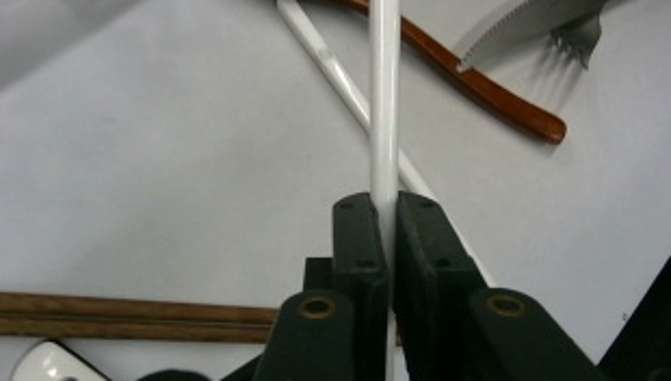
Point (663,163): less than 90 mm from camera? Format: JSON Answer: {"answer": false}
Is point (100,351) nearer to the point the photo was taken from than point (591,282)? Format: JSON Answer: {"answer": true}
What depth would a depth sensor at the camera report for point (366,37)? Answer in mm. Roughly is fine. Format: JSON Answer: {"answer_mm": 209}
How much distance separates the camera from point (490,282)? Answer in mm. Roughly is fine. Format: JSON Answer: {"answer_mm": 190}
